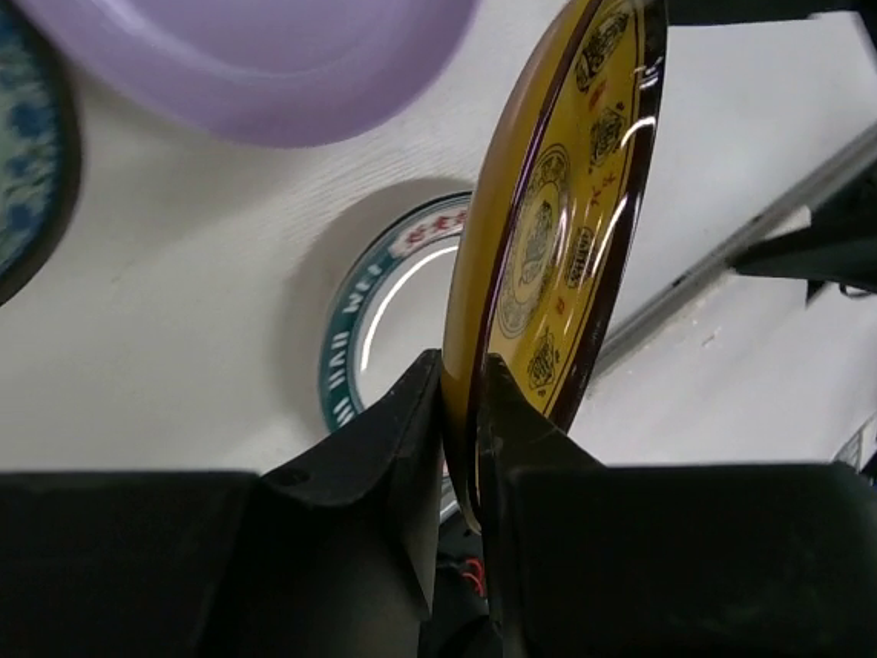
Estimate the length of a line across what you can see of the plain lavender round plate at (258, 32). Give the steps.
Actual span ≈ 16.2 cm
Opposite edges: (49, 34), (462, 34)
Span in the image = 462 − 49 = 413 px
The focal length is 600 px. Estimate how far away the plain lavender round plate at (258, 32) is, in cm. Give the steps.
Depth = focal length × actual span / span in the image = 600 × 16.2 / 413 = 23.5 cm
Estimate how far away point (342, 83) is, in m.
0.271
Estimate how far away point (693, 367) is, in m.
0.559
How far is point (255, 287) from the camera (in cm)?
28.7
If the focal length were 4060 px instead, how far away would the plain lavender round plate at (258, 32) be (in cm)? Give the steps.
Depth = focal length × actual span / span in the image = 4060 × 16.2 / 413 = 159.3 cm
